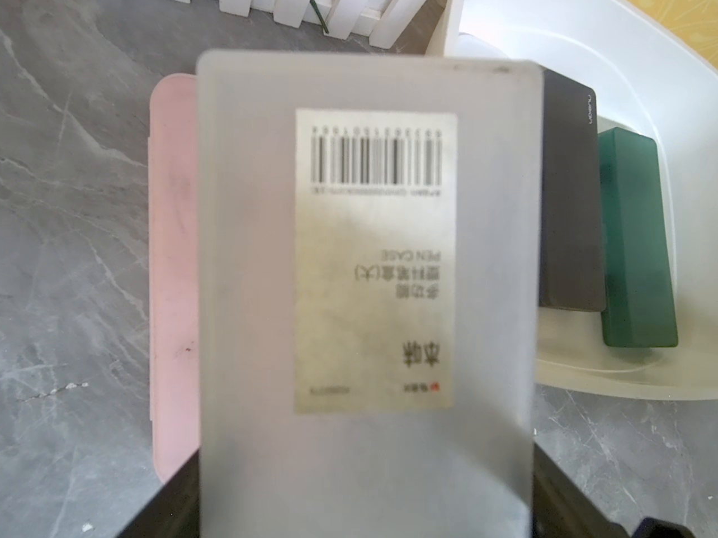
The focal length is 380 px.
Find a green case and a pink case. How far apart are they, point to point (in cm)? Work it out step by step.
Green case: pixel (637, 317), depth ~ 33.2 cm
Pink case: pixel (171, 144), depth ~ 19.7 cm
Gap in the image plane ~ 36.0 cm
Depth gap = 33.2 - 19.7 = 13.5 cm
Total distance = sqrt(gap in the image plane**2 + depth gap**2) = sqrt(36.0**2 + 13.5**2) = 38.4 cm
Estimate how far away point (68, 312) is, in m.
0.194
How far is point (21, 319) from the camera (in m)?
0.186
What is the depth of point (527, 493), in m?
0.081
